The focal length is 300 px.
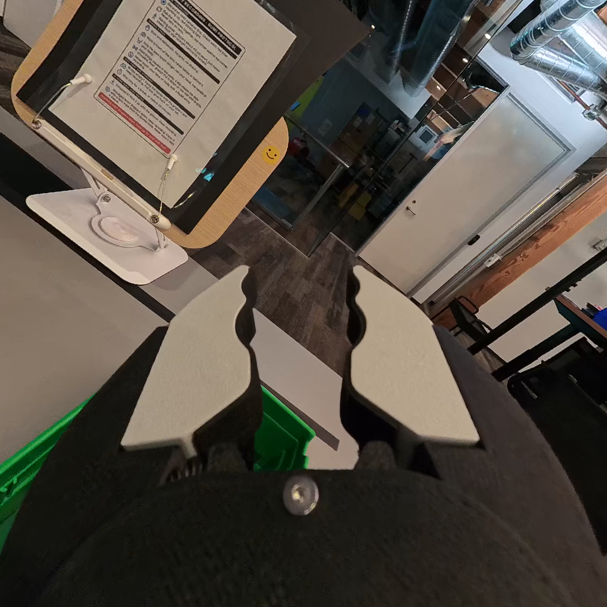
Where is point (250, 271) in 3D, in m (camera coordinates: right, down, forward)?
(-0.021, -0.014, 0.120)

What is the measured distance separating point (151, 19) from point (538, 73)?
406.2 cm

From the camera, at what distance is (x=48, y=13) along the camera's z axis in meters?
2.232

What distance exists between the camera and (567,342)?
4.429m

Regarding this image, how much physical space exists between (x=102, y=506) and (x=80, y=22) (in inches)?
22.71

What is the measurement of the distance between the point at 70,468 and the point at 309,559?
48 mm

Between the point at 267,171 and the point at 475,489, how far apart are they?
0.433 meters

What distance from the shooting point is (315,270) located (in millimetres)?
2876

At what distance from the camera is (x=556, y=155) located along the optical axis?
125.12 inches

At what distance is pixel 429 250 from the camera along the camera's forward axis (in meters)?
3.938

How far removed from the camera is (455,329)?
8.973ft

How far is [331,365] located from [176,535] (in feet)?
6.409

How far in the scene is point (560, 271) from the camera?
13.755 feet

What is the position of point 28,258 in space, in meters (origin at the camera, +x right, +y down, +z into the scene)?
(-0.376, -0.064, 0.410)

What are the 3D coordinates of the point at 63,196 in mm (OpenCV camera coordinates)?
(-418, -191, 515)

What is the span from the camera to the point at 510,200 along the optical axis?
136.89 inches

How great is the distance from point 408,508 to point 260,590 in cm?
2.5

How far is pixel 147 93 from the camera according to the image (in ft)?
1.275
